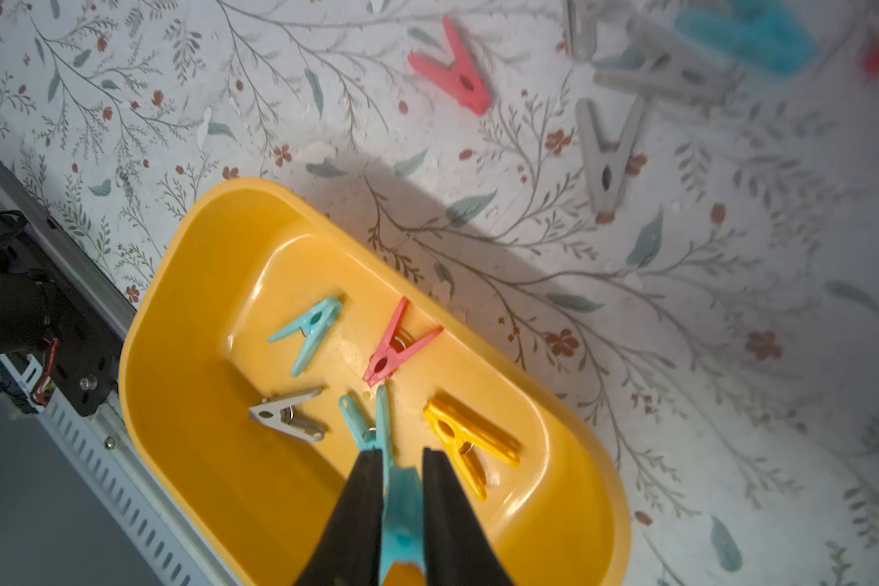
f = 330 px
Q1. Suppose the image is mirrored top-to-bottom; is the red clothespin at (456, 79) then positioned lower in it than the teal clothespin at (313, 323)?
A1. yes

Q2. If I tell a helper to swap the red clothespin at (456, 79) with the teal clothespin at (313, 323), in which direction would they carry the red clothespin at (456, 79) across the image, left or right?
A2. left

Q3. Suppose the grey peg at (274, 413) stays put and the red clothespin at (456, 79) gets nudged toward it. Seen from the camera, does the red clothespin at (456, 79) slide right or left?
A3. left

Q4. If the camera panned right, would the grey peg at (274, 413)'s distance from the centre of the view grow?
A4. yes

